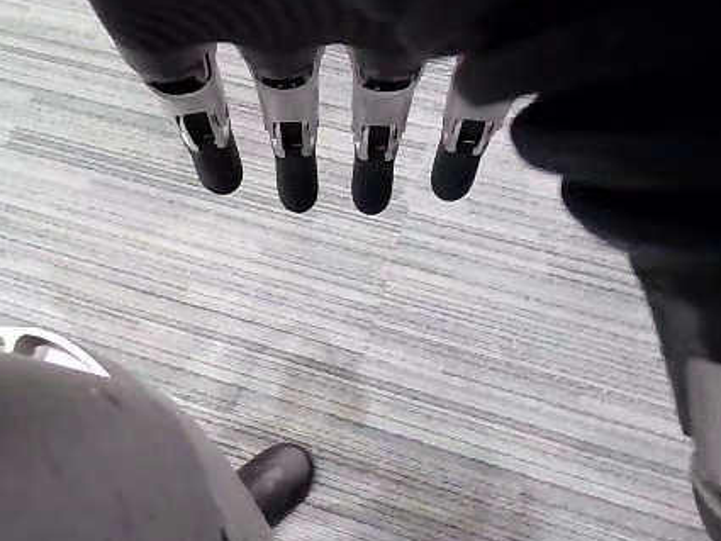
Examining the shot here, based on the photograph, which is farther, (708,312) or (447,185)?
(447,185)

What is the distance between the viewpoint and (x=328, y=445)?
529 mm

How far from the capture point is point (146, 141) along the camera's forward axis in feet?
2.193

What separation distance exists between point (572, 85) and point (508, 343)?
0.516m

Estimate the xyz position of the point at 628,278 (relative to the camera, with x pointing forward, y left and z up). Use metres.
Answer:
(0.574, -0.296, -0.011)

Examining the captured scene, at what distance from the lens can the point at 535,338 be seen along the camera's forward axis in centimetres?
55.7

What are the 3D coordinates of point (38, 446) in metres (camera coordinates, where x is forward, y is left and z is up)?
(0.116, 0.075, -0.041)

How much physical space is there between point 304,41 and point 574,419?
0.529 m

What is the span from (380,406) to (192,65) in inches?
18.83

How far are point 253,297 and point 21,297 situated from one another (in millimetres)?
279

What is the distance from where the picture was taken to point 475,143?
149mm

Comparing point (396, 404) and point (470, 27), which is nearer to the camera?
point (470, 27)

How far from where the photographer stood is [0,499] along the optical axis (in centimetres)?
10.2

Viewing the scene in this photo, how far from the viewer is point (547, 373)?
0.542m

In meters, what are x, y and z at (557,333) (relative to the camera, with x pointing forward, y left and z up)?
(0.557, -0.214, -0.069)

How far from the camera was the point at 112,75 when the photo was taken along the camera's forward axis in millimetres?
706

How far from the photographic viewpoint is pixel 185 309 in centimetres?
58.9

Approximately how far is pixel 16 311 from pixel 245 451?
324 millimetres

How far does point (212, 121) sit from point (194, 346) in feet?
1.566

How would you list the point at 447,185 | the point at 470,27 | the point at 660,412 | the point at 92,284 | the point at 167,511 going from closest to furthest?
the point at 470,27 < the point at 167,511 < the point at 447,185 < the point at 660,412 < the point at 92,284

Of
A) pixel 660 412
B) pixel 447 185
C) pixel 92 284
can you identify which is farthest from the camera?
pixel 92 284

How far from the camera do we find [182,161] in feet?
2.150

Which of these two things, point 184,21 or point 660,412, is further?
point 660,412
